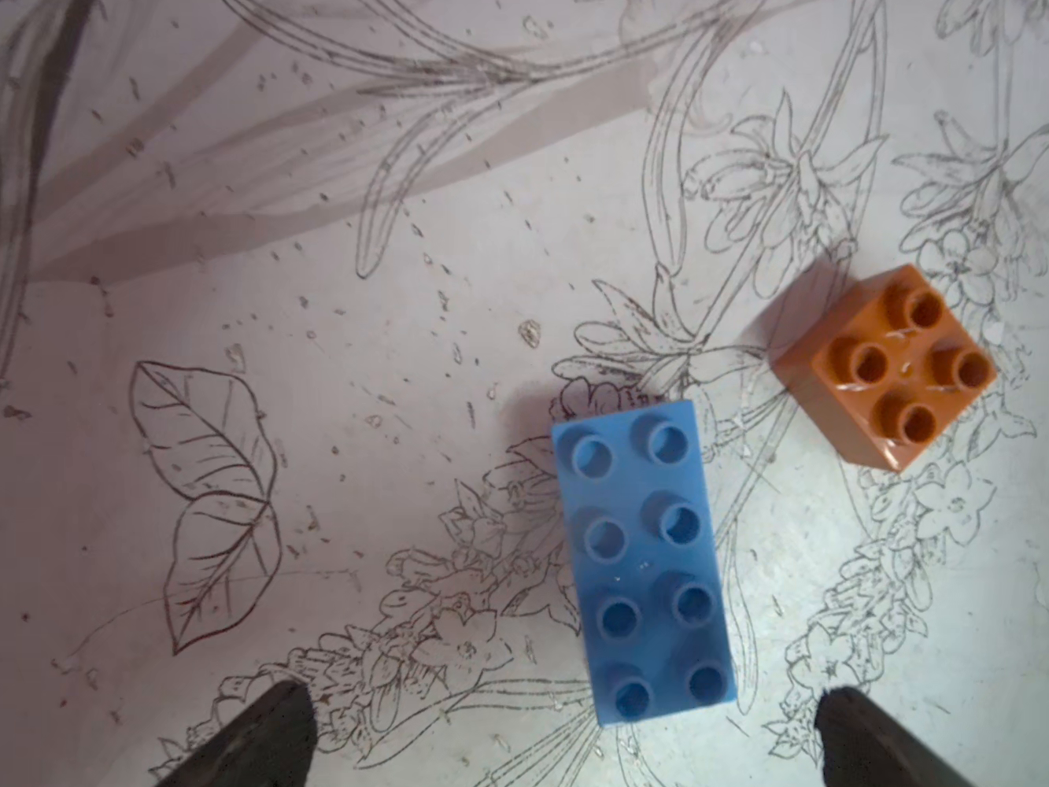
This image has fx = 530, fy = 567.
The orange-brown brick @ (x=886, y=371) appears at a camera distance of 11 centimetres.
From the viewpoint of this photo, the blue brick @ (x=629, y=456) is 11 centimetres away.
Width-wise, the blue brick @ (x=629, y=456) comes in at 3 centimetres.
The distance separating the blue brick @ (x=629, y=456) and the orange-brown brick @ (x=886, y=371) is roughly 6 centimetres.
